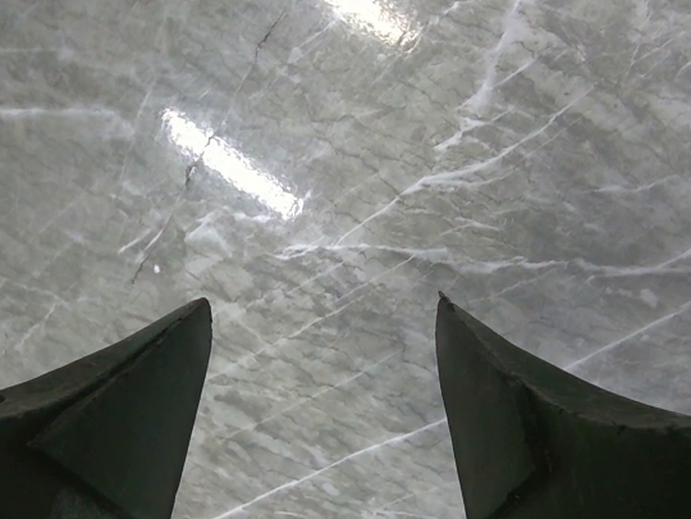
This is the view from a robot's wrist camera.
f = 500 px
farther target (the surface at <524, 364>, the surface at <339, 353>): surface at <339, 353>
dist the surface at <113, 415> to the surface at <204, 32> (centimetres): 19
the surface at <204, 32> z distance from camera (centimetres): 22
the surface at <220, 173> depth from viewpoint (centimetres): 24
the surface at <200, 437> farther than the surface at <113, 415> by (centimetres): 20
